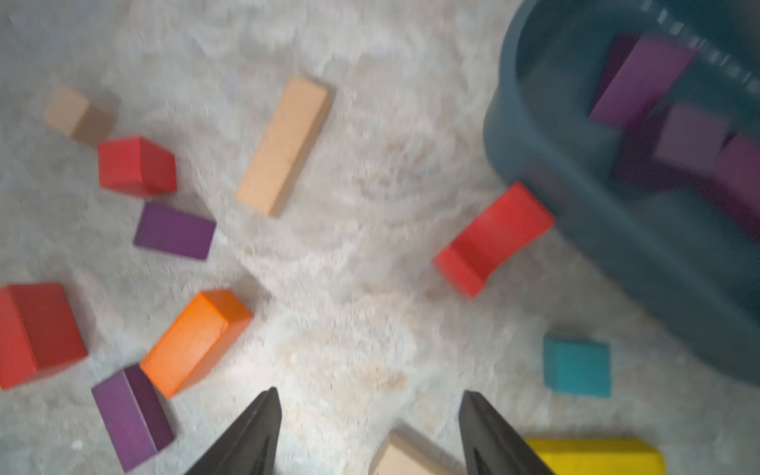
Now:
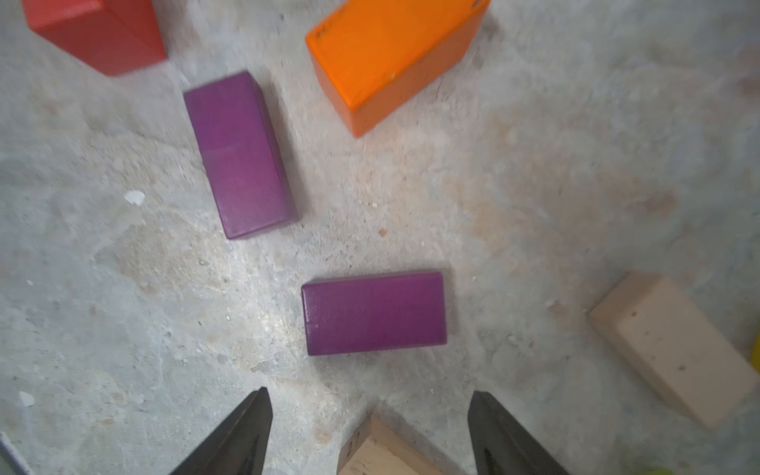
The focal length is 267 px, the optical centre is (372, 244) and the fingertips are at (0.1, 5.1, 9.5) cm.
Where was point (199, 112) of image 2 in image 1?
[101, 398]
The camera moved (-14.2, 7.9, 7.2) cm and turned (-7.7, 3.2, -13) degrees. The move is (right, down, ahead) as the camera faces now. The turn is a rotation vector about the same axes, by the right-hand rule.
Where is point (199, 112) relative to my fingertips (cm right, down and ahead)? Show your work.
In image 1: (101, 398)
Lens distortion: small, but non-square pixels can throw off triangulation
Depth ≈ 10.8 cm
Right of the camera ≈ -7.0 cm
Down from the camera ≈ -5.0 cm
From the fingertips = (right, down, depth) − fingertips = (-7.0, -5.0, 10.8) − (0.1, 5.1, 9.5) = (-7.1, -10.1, 1.3) cm
Between the fingers? no
